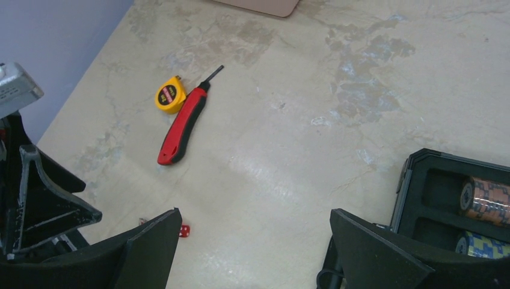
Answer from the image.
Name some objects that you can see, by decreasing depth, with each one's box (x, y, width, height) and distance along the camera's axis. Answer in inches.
yellow tape measure: [155, 76, 31, 38], 18.0 in
red black screwdriver: [158, 65, 66, 100], 16.6 in
black plastic object: [391, 149, 119, 102], 10.0 in
poker chip stack: [460, 177, 50, 50], 9.0 in
poker chip stack: [455, 231, 55, 28], 8.8 in

